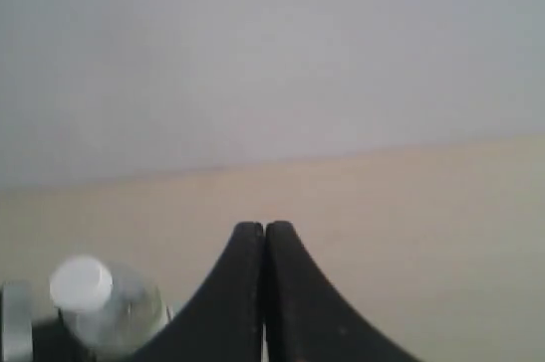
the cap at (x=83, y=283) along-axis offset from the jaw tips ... 18.3 cm
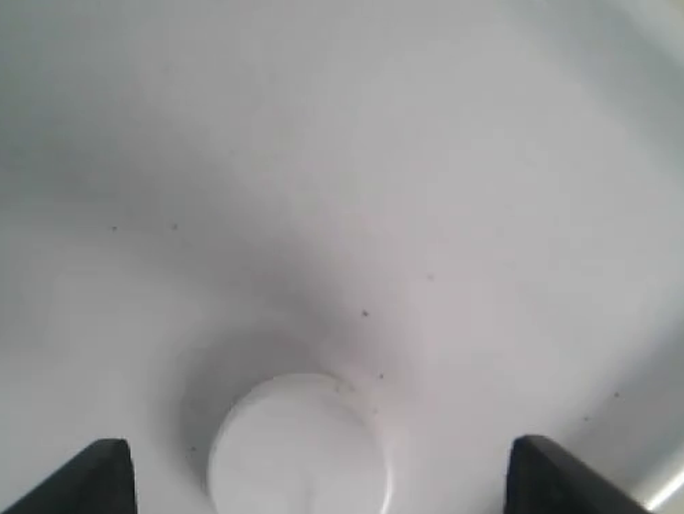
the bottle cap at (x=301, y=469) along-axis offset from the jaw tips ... 3.1 cm
